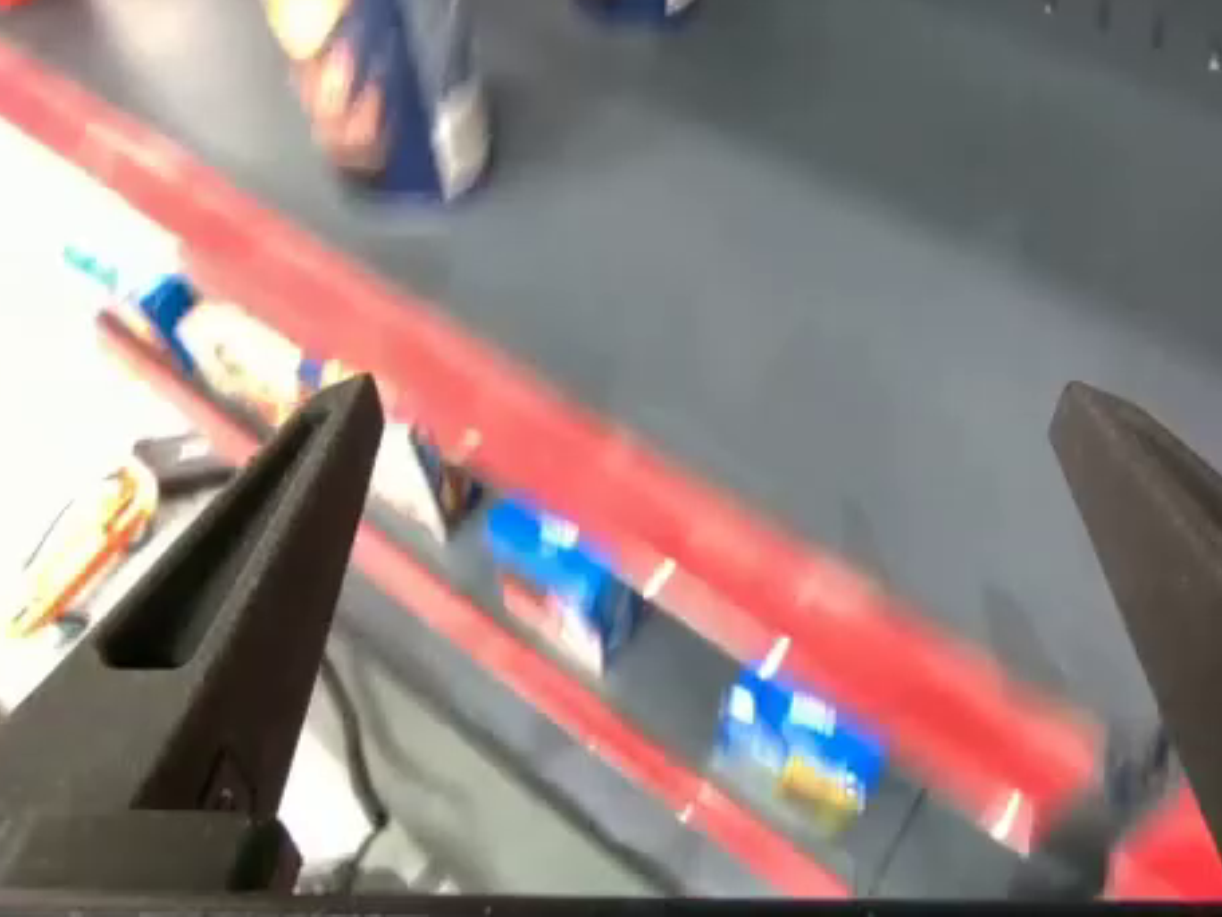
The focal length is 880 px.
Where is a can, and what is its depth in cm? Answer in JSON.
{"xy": [363, 6], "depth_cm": 27.3}
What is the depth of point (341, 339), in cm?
35.5
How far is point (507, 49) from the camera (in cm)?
41.9
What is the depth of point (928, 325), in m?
0.322
